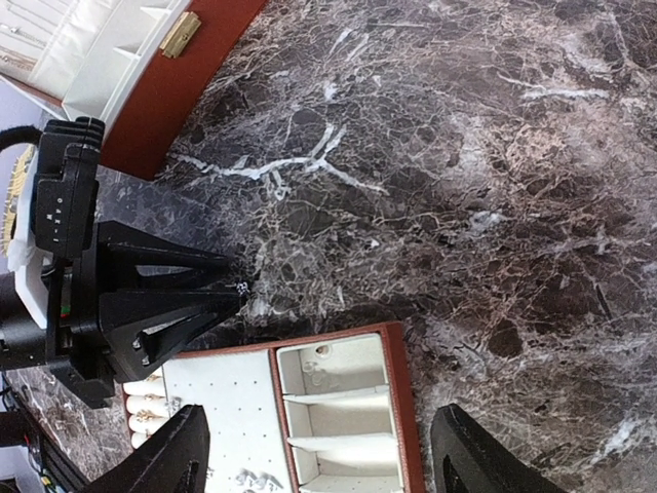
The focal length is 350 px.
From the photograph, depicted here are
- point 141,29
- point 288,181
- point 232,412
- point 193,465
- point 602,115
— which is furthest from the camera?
point 141,29

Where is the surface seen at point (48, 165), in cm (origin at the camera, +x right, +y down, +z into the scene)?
(-9.2, -2.8, 9.3)

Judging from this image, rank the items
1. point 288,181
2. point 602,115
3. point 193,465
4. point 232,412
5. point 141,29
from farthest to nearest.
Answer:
1. point 141,29
2. point 288,181
3. point 232,412
4. point 602,115
5. point 193,465

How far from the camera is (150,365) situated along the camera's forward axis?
0.578ft

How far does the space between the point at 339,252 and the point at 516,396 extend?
0.373 feet

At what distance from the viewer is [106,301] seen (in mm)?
143

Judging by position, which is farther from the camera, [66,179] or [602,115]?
[602,115]

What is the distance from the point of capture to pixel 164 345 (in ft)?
0.60

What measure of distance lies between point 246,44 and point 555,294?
27.1 centimetres

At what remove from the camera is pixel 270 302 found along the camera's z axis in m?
0.20

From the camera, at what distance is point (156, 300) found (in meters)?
0.16

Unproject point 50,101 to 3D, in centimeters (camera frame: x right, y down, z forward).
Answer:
(-29.6, -16.1, 28.8)

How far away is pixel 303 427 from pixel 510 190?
0.15 meters

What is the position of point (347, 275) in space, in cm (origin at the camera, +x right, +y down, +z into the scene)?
(1.5, 1.5, 17.9)

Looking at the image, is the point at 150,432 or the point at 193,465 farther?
the point at 150,432

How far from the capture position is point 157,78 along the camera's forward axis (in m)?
0.23

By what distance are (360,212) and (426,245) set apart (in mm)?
39

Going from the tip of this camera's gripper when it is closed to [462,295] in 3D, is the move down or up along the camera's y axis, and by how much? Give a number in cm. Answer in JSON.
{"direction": "up", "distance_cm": 3.0}

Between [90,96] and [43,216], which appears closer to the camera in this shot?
[43,216]

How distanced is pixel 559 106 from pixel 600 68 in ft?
0.12

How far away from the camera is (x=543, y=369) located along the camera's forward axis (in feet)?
0.42

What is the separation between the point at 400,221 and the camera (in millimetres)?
170

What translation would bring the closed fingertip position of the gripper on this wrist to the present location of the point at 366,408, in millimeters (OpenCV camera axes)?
(23, 26, 64)

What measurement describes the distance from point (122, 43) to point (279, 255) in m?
0.33

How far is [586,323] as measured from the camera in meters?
0.12

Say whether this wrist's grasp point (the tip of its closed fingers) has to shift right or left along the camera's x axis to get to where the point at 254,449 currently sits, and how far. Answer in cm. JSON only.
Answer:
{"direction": "left", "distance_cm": 3.5}

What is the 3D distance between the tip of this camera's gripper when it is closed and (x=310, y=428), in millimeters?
84
